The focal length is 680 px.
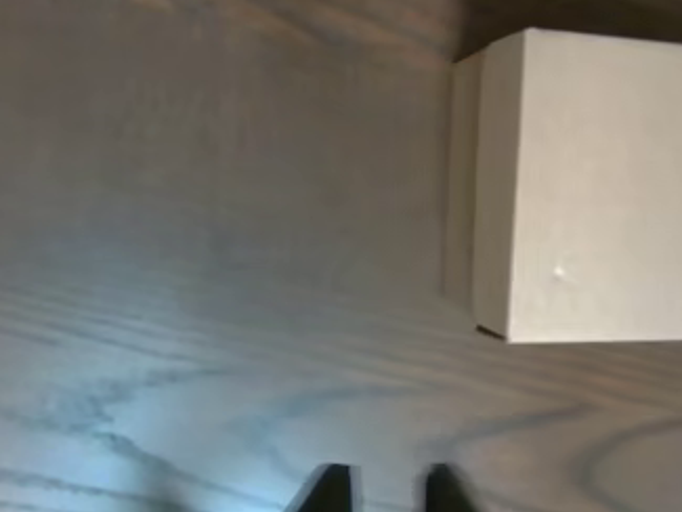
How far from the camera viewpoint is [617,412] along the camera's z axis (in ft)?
1.385

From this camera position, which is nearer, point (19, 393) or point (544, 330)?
point (544, 330)

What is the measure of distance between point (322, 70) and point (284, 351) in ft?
0.508

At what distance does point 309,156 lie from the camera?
0.372 m

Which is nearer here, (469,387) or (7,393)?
(7,393)

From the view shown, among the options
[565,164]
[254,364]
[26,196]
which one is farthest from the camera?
[254,364]

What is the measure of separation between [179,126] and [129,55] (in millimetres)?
42

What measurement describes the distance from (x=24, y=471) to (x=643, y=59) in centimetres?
36.6

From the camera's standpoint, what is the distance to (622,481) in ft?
1.403

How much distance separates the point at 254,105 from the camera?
1.196 ft

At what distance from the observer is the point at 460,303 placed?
0.396 meters

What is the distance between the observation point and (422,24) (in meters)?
0.375

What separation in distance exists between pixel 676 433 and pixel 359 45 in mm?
317

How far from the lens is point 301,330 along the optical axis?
38.2 cm

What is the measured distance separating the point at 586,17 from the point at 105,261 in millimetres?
302

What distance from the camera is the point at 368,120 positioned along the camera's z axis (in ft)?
1.232

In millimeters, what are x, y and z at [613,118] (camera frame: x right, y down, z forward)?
(119, -60, 290)

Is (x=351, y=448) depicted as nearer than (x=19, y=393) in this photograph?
No

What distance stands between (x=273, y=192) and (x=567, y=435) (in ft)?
0.771

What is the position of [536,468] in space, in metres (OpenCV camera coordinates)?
(0.122, 0.133, 0.416)

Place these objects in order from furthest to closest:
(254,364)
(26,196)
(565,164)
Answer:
(254,364) > (26,196) > (565,164)

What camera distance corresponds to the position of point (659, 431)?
42.9 centimetres

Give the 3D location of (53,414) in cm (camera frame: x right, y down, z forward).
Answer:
(-14.9, 8.3, 36.5)
